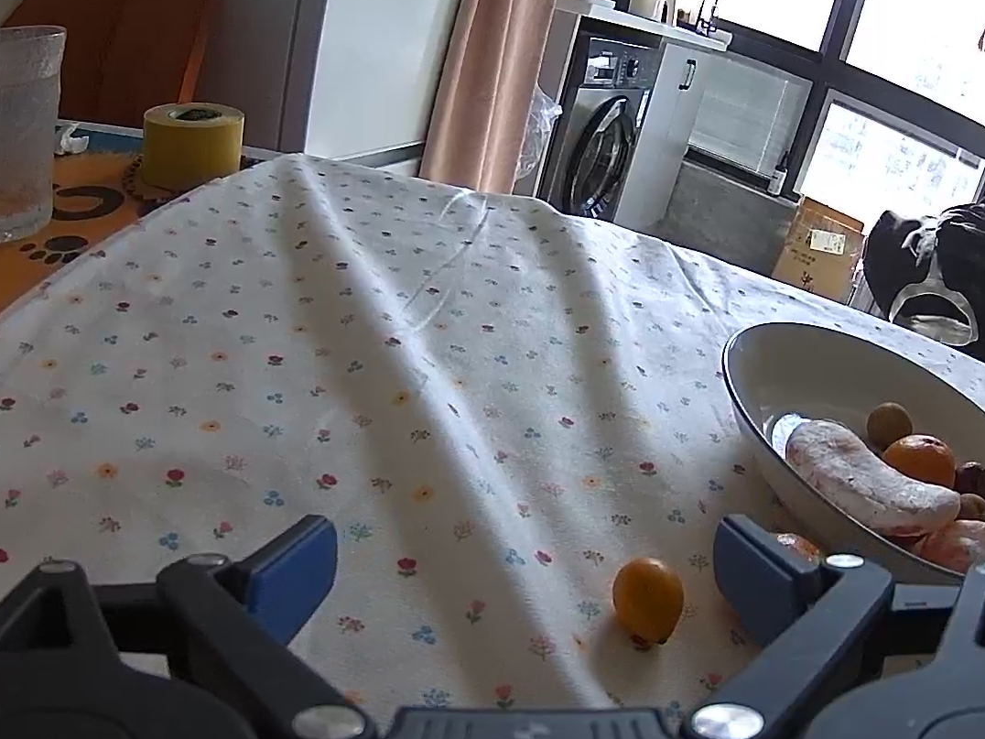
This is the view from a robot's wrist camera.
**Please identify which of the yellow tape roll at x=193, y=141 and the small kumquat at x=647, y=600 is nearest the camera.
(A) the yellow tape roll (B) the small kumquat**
B

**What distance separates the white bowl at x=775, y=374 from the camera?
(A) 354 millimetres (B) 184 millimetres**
A

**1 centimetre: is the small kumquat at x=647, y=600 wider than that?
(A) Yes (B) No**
A

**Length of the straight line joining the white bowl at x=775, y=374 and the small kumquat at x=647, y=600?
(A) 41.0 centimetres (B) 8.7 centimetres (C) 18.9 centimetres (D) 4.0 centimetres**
C

